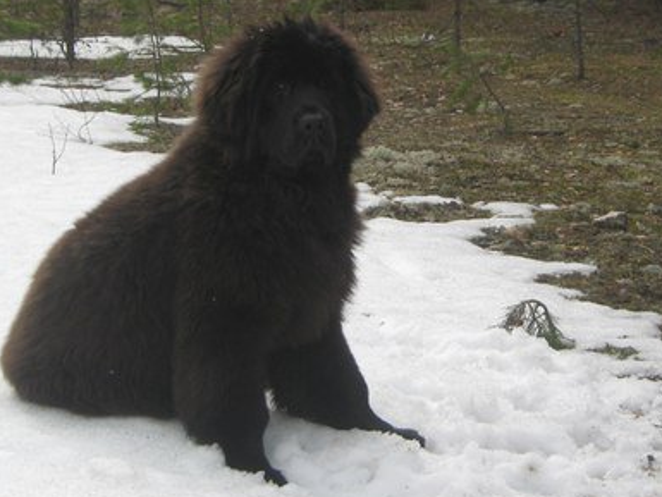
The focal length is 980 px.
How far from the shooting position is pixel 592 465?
4.56 metres

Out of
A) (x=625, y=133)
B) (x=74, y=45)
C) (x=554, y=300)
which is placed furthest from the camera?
(x=74, y=45)

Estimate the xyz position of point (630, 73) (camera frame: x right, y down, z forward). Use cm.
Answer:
(586, -343, 1902)

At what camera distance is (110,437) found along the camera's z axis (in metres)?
4.40

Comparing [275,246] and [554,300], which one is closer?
[275,246]

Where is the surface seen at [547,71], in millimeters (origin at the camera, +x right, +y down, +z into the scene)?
(4389, -3586, 19682)

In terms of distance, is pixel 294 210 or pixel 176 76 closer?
pixel 294 210

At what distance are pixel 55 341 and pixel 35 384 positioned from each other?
0.22 meters

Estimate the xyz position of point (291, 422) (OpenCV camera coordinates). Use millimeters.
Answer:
(-192, 844, 4832)

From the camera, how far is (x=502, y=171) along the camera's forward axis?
1136 centimetres

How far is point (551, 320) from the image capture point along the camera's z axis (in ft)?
19.6

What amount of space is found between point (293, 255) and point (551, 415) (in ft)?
5.47

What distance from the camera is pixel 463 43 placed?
1864cm

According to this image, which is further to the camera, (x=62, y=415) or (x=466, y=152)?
(x=466, y=152)

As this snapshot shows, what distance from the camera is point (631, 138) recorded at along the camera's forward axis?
13242 mm

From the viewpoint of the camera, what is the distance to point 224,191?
4.38 m

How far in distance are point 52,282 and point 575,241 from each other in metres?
5.12

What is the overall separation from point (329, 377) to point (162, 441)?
83cm

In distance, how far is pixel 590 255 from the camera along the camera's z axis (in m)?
8.10

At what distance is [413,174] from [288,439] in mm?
6756

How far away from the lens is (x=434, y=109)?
16.2 meters

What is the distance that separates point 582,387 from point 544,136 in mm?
8648

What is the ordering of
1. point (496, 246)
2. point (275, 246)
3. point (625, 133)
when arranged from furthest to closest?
point (625, 133) → point (496, 246) → point (275, 246)
